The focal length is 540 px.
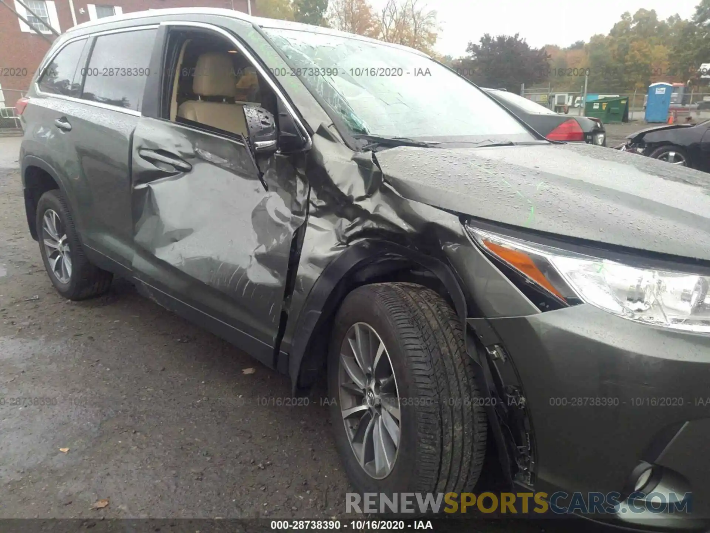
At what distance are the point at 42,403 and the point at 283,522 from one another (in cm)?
158

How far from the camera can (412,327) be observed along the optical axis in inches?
69.2

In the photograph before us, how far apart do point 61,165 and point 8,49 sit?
31.8 metres

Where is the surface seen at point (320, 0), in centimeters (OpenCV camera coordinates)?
(-257, -1960, 3944)

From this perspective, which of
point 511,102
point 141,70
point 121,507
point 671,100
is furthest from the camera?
point 671,100

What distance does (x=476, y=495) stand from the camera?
2.00 m

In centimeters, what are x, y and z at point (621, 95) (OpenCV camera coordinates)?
(1404, -901, 2820)

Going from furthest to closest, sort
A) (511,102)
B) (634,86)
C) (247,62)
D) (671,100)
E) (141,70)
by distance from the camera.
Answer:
(634,86), (671,100), (511,102), (141,70), (247,62)

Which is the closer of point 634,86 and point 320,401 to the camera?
point 320,401

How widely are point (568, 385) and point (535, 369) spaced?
0.10 m

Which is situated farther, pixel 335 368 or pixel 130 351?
pixel 130 351

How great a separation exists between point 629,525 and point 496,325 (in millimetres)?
657

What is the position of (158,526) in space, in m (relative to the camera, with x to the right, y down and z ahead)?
(-0.73, 0.96, 1.98)

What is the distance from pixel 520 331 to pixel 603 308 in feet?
0.73

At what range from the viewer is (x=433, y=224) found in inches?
66.9

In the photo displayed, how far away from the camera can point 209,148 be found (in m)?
2.54

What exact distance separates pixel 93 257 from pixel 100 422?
4.41 feet

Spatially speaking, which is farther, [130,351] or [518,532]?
[130,351]

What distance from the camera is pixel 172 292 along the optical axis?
283 centimetres

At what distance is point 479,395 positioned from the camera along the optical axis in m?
1.68

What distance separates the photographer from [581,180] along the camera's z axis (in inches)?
71.2

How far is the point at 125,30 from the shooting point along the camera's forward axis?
3.35 metres

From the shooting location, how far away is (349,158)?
2010mm
